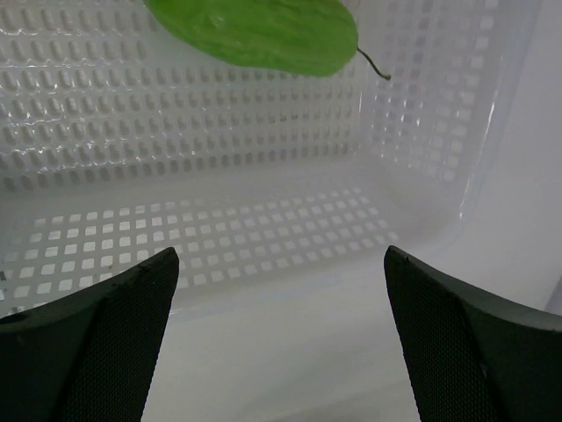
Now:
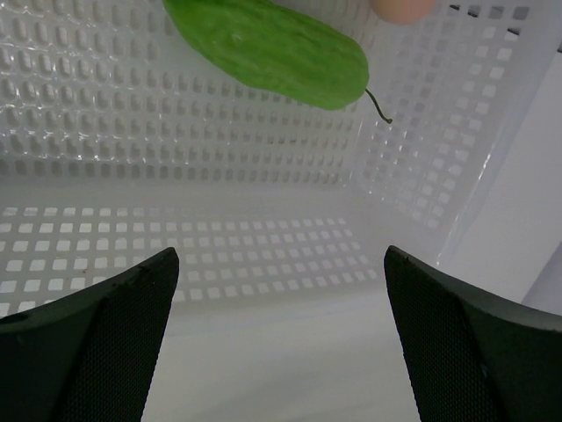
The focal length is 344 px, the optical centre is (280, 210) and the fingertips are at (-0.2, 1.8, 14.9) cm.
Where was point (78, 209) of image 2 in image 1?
[99, 212]
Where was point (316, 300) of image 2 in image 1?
[338, 267]
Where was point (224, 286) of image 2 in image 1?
[243, 265]
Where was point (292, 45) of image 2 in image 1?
[271, 14]
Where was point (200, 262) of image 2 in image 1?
[218, 246]
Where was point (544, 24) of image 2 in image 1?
out of view
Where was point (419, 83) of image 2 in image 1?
[413, 33]
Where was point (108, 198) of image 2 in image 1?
[125, 198]
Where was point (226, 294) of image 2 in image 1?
[246, 272]
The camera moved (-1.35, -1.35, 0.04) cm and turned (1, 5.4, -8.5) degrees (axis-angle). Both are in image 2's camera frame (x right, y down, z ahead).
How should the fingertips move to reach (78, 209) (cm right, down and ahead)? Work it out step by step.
In image 1: (99, 212)
Lens distortion: small
With the camera's turn undone = (99, 212) rotated by (-1, -5.4, 8.5) degrees = (57, 187)
Disparity in y = 187 - 209 = -22 px
Pixels from centre = 187 - 210 = -23 px
Depth = (focal length · move down - pixels from centre · move ahead) / disparity = (344 · (-1.35) - (-23) · 0.04) / (-22) = (-464.4 - (-0.92)) / (-22) = -463.48 / (-22) = 21.1 cm
Right of the camera = (x - centre x) · depth / focal length = (78 - 280) · 21.1 / 344 = -12.4 cm
Down from the camera = (y - centre y) · depth / focal length = (209 - 210) · 21.1 / 344 = -0.1 cm
From the fingertips = (right, down, depth) - fingertips = (-12.4, -0.1, 21.1) - (-0.2, 1.8, 14.9) = (-12.2, -1.9, 6.2) cm
Between the fingers? no
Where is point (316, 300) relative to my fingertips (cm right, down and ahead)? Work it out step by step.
In image 1: (338, 267)
Lens distortion: small
With the camera's turn undone = (338, 267) rotated by (-1, -5.4, 8.5) degrees = (296, 278)
Disparity in y = 278 - 300 = -22 px
Pixels from centre = 278 - 210 = 68 px
Depth = (focal length · move down - pixels from centre · move ahead) / disparity = (344 · (-1.35) - 68 · 0.04) / (-22) = (-464.4 - 2.72) / (-22) = -467.12 / (-22) = 21.2 cm
Right of the camera = (x - centre x) · depth / focal length = (316 - 280) · 21.2 / 344 = 2.2 cm
Down from the camera = (y - centre y) · depth / focal length = (300 - 210) · 21.2 / 344 = 5.5 cm
From the fingertips = (right, down, depth) - fingertips = (2.2, 5.5, 21.2) - (-0.2, 1.8, 14.9) = (2.4, 3.7, 6.3) cm
Between the fingers? no
